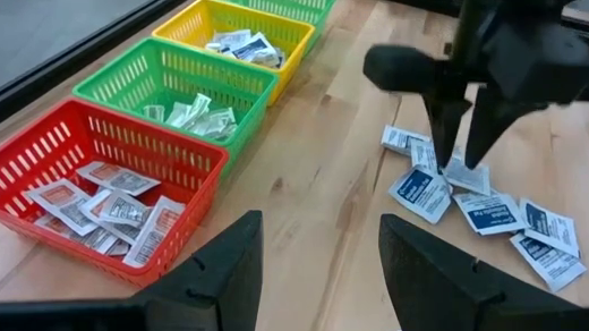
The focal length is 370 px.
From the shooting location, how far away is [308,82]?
1.485 feet

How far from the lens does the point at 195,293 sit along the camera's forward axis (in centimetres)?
6.1

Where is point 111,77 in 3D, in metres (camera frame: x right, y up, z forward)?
(-0.174, 0.084, 0.346)

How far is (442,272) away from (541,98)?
215 mm

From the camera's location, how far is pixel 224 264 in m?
0.072

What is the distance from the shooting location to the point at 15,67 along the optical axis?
1.792 m

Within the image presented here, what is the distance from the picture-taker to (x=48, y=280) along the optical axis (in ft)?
0.840

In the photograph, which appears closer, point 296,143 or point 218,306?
point 218,306

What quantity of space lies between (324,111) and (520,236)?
22.6 cm

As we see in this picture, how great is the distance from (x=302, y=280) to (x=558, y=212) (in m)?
0.258

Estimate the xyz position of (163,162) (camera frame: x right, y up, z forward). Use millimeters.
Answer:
(-111, 2, 309)

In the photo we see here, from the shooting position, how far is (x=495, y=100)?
0.307 m

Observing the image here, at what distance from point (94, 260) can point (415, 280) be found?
0.200 meters

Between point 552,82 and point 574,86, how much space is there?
0.048 feet

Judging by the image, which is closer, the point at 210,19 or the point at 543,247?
the point at 543,247

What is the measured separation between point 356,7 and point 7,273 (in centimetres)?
58.0

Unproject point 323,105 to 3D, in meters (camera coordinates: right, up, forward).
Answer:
(0.033, 0.068, 0.423)

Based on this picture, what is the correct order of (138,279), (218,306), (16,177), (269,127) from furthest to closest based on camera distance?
(269,127) > (16,177) > (138,279) > (218,306)

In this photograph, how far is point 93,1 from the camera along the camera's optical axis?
2.333m

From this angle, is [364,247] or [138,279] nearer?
[138,279]

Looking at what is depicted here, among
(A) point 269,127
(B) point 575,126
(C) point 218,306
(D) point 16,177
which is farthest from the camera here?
(B) point 575,126

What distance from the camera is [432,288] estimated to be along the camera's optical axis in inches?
2.96

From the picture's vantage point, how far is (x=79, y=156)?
1.049 ft
